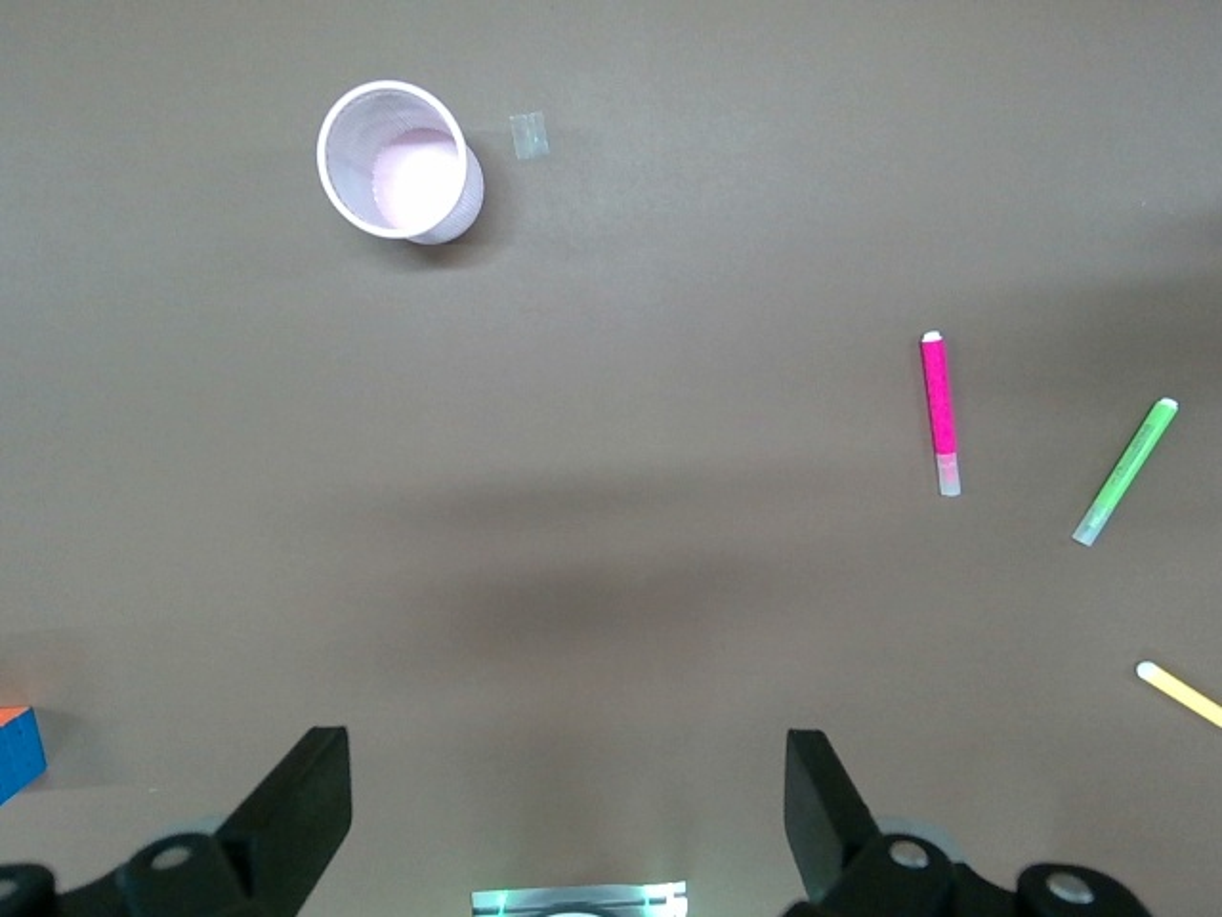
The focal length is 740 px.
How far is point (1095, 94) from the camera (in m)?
0.54
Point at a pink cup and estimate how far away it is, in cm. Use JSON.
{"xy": [394, 161], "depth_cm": 53.2}
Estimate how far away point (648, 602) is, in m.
0.61
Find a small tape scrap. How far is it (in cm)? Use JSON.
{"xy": [529, 132], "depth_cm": 53.1}
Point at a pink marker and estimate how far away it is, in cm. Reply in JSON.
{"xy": [942, 411], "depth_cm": 57.5}
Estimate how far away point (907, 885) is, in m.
0.10
